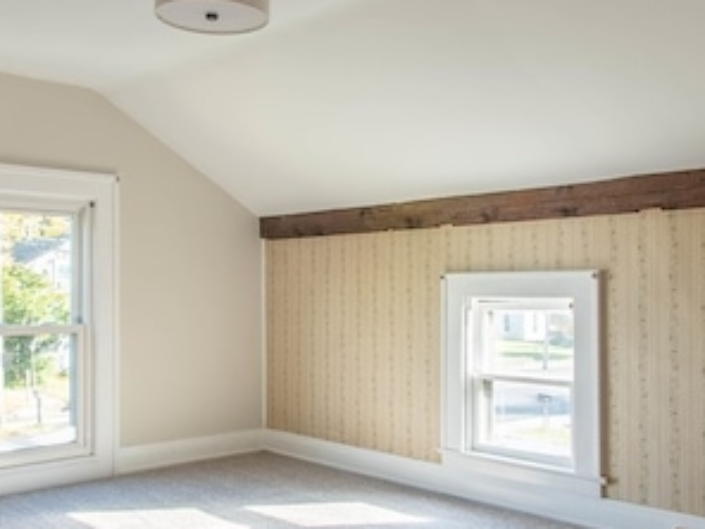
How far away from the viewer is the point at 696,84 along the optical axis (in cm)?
348

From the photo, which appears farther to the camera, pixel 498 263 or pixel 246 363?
pixel 246 363

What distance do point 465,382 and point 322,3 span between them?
2.40 m

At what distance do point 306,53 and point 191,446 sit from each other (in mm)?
2976

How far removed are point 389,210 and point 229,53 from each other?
5.11ft

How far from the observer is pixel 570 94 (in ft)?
12.4

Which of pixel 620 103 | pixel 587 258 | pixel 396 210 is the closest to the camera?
pixel 620 103

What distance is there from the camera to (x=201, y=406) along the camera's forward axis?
582 cm

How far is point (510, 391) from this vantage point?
4863 millimetres

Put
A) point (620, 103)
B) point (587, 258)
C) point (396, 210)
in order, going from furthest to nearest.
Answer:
1. point (396, 210)
2. point (587, 258)
3. point (620, 103)

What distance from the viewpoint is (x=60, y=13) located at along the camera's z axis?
372cm

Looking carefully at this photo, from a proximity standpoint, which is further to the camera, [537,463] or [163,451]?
[163,451]

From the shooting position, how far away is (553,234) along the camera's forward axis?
15.1 feet

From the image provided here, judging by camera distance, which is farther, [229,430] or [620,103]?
[229,430]

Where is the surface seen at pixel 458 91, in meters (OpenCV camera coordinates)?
(0.50, -0.82, 3.99)

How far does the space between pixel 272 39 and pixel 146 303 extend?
2230 millimetres

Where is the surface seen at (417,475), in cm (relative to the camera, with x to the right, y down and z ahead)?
(40, 132, 515)

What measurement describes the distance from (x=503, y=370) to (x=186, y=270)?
232 cm

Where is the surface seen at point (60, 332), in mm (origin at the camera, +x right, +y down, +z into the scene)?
(-1861, 433, 5088)

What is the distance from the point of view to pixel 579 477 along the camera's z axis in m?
4.39

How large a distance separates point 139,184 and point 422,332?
2131 mm

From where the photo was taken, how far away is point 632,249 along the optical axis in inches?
168

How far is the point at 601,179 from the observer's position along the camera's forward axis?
4.35 metres
